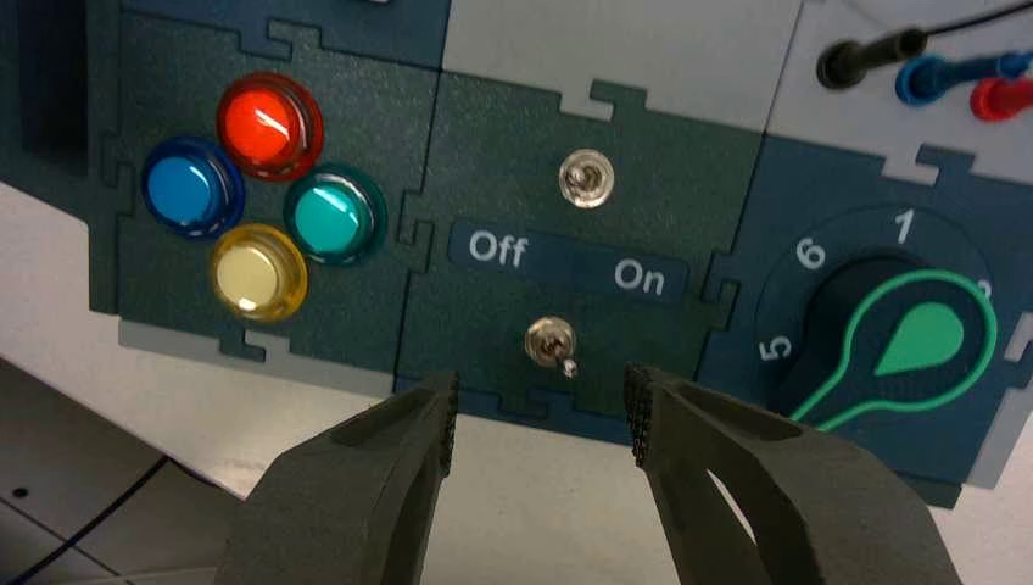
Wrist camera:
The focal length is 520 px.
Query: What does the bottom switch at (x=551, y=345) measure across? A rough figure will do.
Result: around 17 mm
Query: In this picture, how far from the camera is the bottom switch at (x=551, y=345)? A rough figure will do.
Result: around 168 mm
